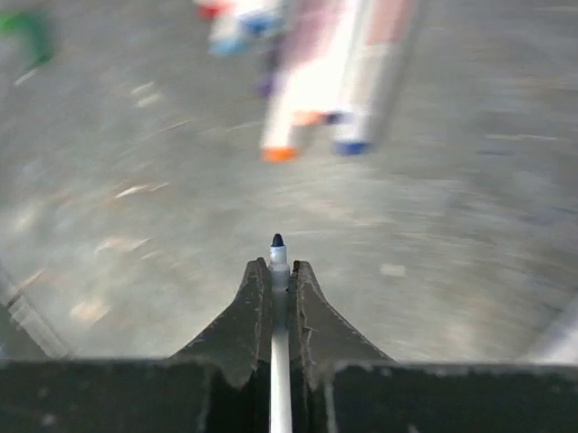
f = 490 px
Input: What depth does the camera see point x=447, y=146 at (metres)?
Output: 0.200
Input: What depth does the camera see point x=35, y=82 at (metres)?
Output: 0.309
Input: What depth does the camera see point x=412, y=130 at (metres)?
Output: 0.205
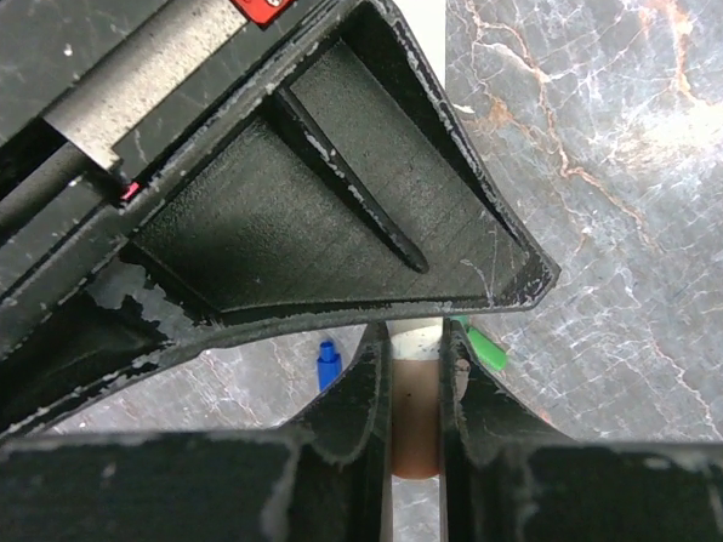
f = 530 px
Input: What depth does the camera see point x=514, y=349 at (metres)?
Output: 0.306
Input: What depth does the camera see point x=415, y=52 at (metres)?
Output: 0.088
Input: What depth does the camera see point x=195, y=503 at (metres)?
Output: 0.034
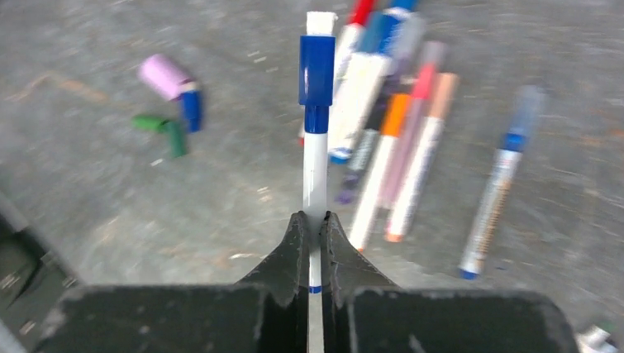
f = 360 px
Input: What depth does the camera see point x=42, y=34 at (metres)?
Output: 0.351
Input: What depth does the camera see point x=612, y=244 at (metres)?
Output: 0.223
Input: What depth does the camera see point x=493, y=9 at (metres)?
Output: 0.233
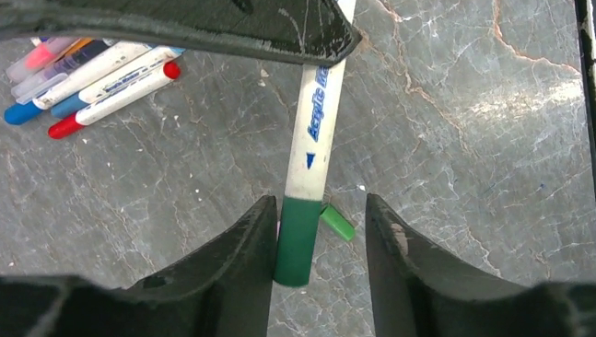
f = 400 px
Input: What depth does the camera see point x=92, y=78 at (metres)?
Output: 0.301
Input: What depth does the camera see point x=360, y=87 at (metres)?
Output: 0.276
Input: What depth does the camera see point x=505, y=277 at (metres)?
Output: 0.298
